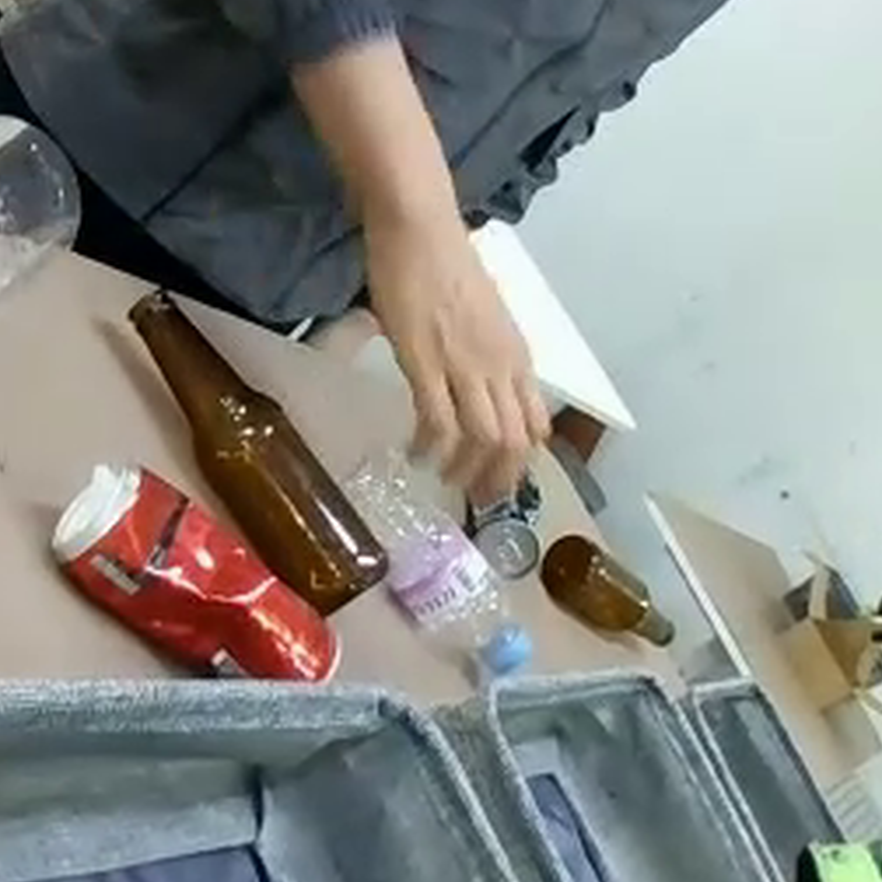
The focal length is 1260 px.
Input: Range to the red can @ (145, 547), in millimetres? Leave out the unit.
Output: 498
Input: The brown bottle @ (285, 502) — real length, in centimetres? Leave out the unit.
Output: 19.7
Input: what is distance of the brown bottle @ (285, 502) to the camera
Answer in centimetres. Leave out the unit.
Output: 62.1
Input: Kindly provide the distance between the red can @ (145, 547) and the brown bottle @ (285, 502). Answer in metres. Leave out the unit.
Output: 0.137
